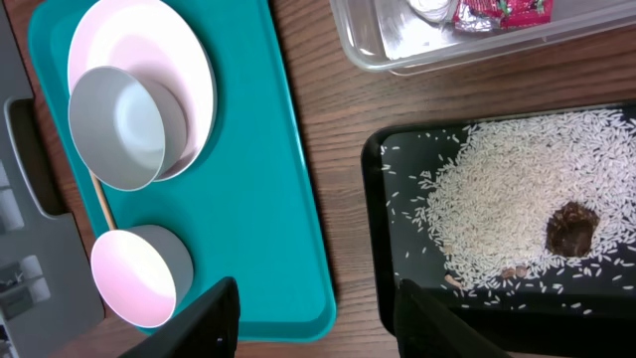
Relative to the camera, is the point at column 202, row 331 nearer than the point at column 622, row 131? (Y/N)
Y.

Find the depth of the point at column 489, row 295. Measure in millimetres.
It's 286 millimetres away.

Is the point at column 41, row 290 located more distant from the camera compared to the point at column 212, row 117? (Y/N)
Y.

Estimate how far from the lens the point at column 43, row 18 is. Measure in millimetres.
Around 359 millimetres.

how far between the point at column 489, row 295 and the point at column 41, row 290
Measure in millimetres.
I get 508 millimetres.

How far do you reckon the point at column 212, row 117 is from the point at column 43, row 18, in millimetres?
Roughly 243 millimetres.

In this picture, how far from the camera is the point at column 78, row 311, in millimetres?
Roughly 430 millimetres.

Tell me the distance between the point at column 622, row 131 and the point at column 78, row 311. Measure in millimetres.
Best guess: 614 millimetres.

